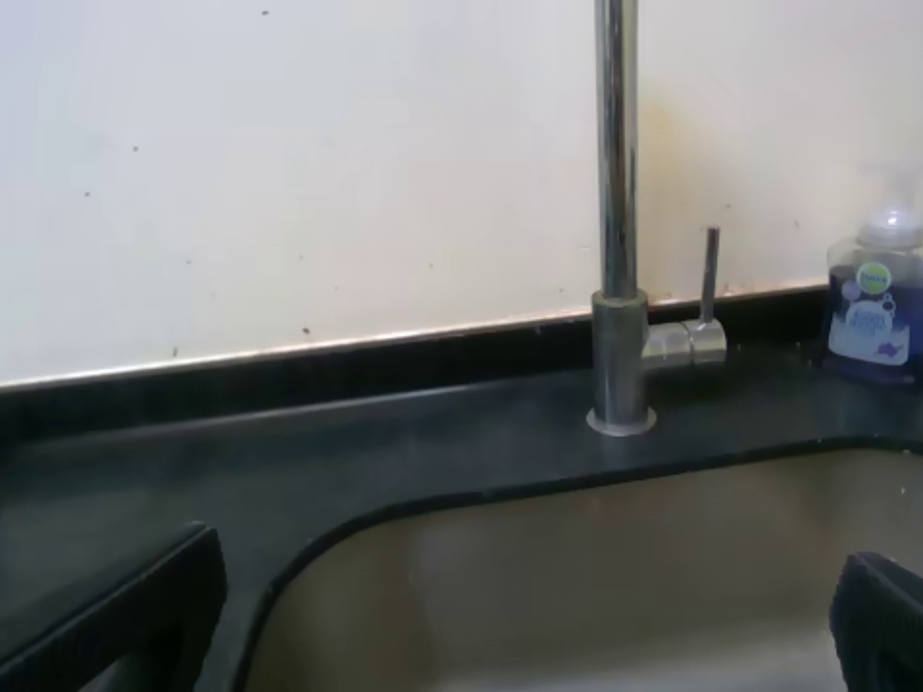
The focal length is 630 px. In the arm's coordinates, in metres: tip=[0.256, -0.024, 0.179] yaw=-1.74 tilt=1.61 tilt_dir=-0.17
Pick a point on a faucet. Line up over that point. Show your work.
Faucet: pixel (635, 346)
Spot straight below the gripper: below the picture
Gap right in the picture ≈ 0.051 m
Gap up in the picture ≈ 0.311 m
Picture right, in the arm's axes = (cos(yaw), sin(yaw)) = (cos(-1.74), sin(-1.74)) = (-0.168, -0.986)
Picture up, in the arm's axes = (-sin(yaw), cos(yaw)) = (0.986, -0.168)
Move = gap right * picture right + gap up * picture up = 0.051 * (-0.168, -0.986) + 0.311 * (0.986, -0.168) = (0.298, -0.103) m
New position = tip + move = (0.256, -0.024) + (0.298, -0.103) = (0.554, -0.127) m
Distance to move = sqrt(0.298^2 + (-0.103)^2) = 0.315 m
Lined up before moving (within 0.02 m)? 0.315 >= 0.02, so no
